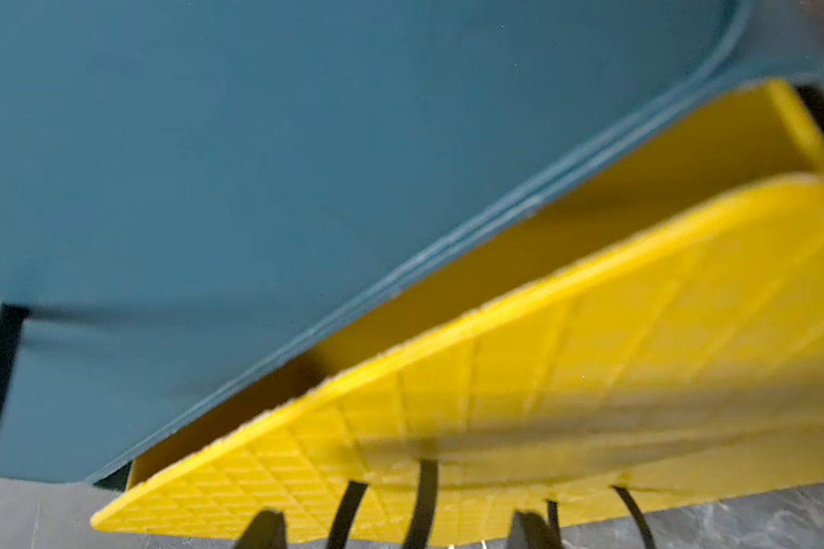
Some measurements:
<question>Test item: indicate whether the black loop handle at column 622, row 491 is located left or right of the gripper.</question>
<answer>right</answer>
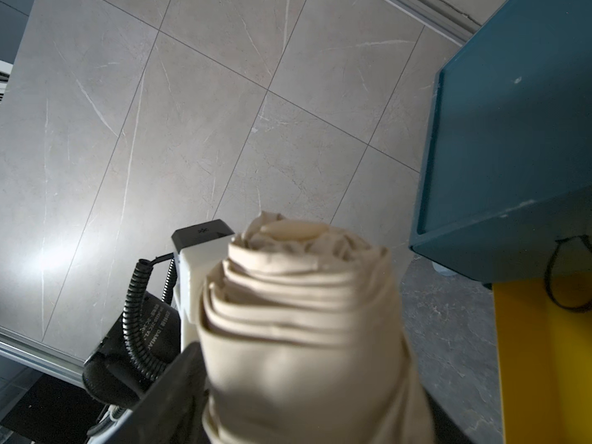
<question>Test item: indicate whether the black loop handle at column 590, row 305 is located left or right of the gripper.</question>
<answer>right</answer>
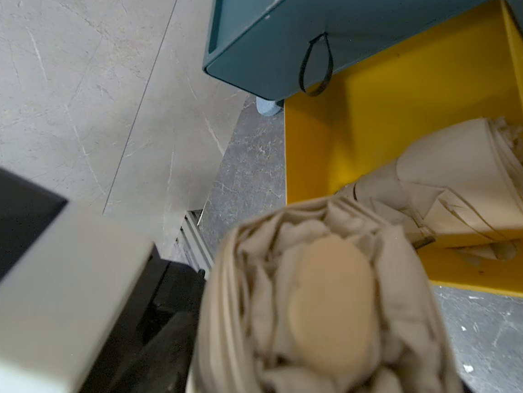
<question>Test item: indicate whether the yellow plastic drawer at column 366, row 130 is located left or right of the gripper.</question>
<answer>right</answer>
